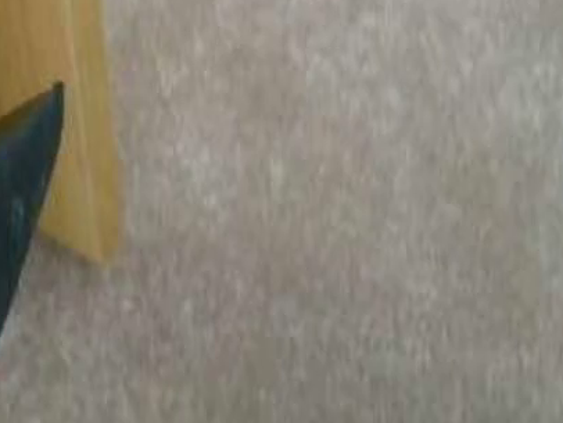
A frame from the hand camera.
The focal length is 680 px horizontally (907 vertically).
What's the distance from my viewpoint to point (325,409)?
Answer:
around 41.5cm
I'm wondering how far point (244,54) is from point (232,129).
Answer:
around 5.4cm
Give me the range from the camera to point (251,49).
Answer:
around 51.7cm
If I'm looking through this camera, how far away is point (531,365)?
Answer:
around 44.3cm
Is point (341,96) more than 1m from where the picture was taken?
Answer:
no
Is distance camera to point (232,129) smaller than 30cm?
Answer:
no
